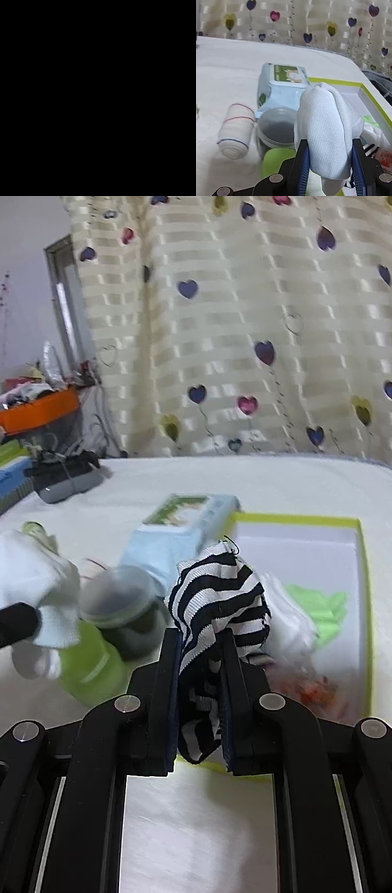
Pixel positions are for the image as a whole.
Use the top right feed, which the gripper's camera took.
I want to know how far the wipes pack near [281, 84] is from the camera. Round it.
Estimated at 28 cm.
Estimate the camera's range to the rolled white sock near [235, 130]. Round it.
Depth: 22 cm.
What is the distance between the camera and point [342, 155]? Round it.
That's 10 cm.
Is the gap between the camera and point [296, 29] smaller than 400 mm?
No.
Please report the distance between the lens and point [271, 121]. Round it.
23 cm or so.
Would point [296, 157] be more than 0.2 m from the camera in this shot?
No.
